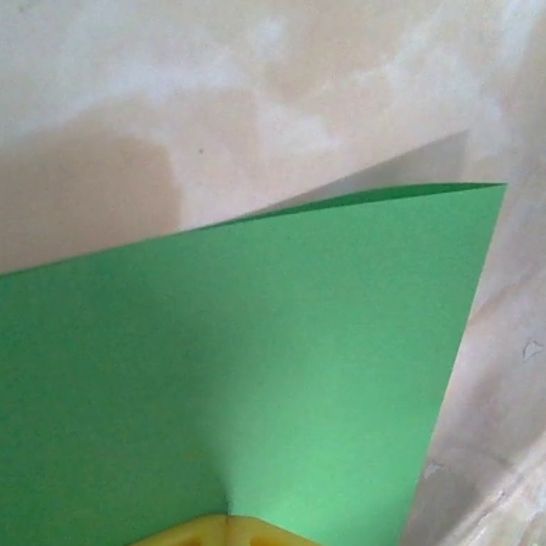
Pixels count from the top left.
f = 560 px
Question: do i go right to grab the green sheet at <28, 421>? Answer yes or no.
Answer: No

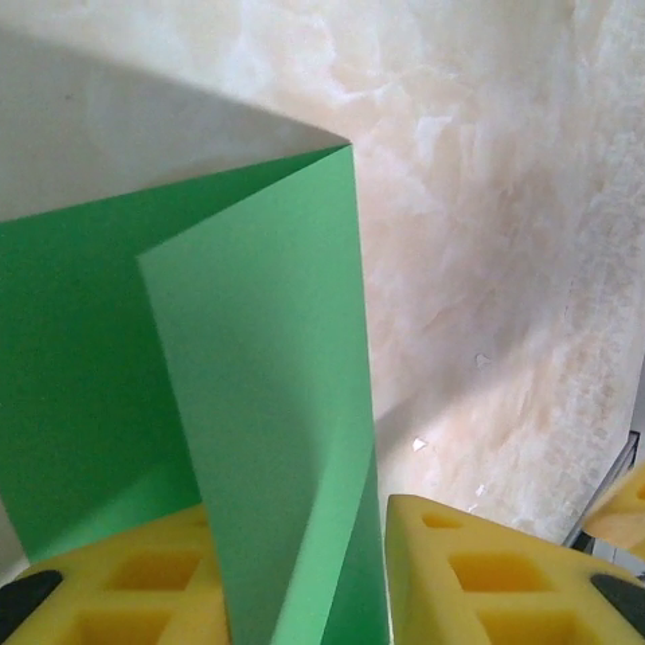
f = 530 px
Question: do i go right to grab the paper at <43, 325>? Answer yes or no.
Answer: No

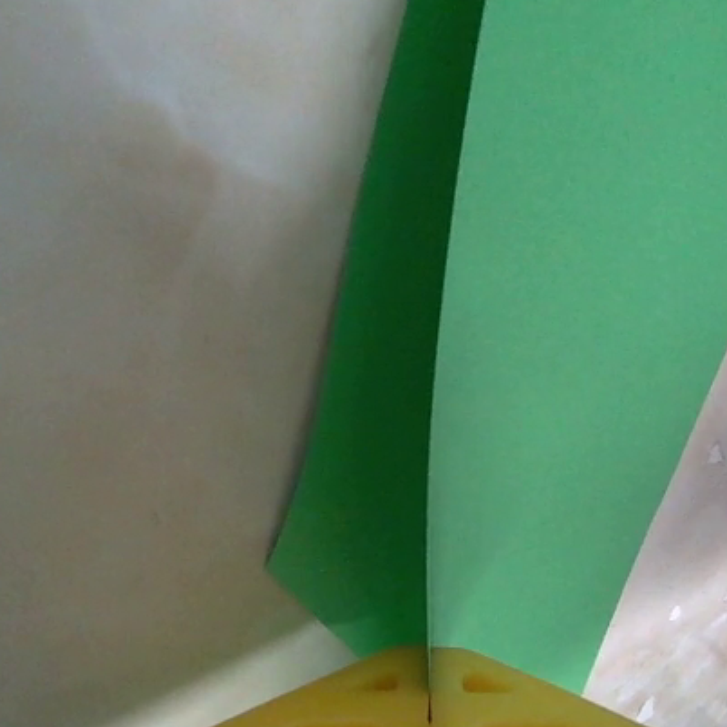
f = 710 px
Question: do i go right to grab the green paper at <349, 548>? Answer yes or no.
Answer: No

